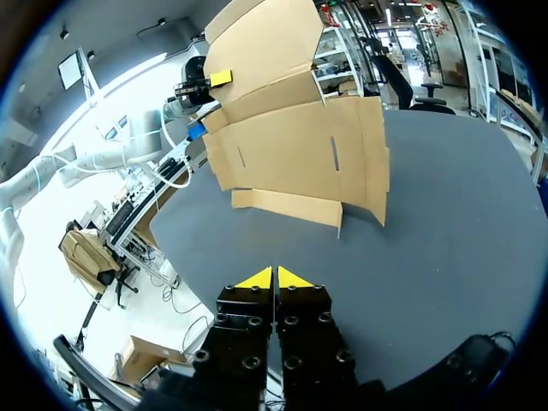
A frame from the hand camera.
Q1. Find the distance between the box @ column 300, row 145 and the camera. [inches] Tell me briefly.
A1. The distance between the lens and the box @ column 300, row 145 is 8.8 inches.

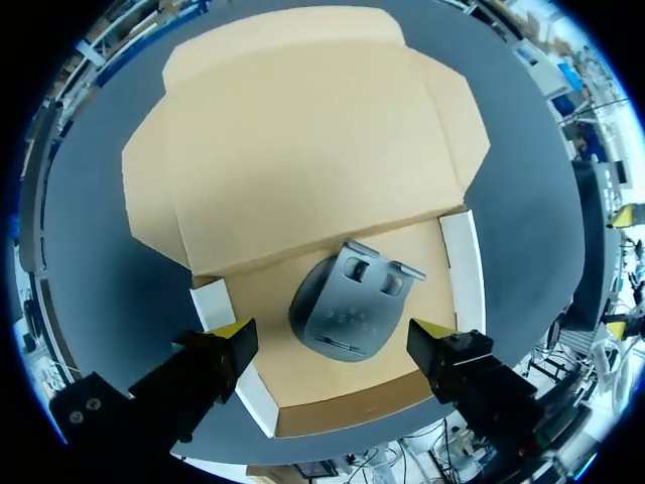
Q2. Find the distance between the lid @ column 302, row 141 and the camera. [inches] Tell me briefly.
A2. The distance between the lens and the lid @ column 302, row 141 is 4.4 inches.

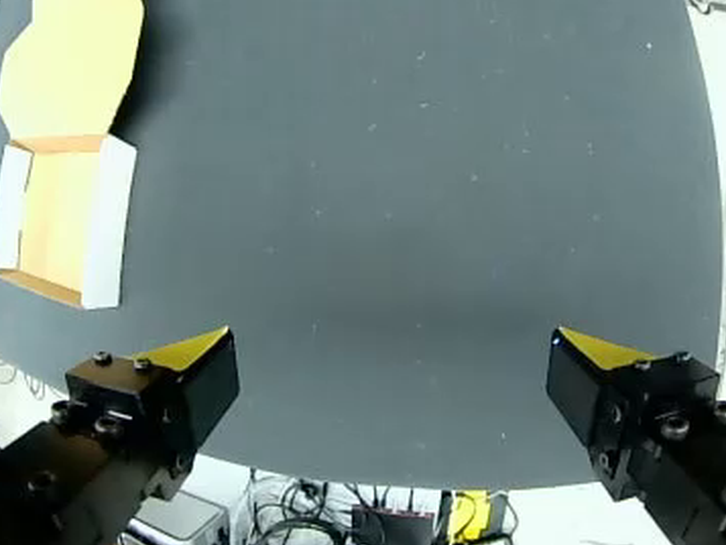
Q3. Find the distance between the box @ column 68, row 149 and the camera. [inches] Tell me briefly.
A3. The distance between the lens and the box @ column 68, row 149 is 13.7 inches.

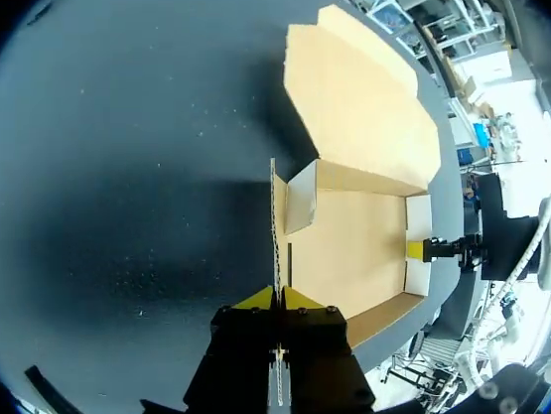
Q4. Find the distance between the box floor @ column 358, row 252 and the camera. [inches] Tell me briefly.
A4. The distance between the lens and the box floor @ column 358, row 252 is 8.0 inches.

